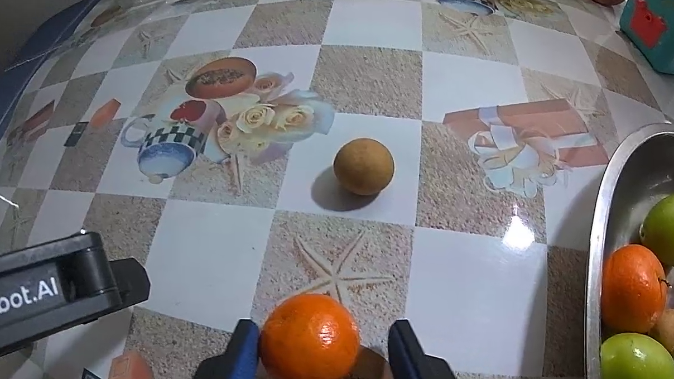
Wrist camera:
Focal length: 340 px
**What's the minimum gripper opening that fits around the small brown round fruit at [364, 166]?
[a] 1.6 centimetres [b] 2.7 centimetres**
[b]

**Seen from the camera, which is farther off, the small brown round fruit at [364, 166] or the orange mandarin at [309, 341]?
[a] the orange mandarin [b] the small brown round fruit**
[b]

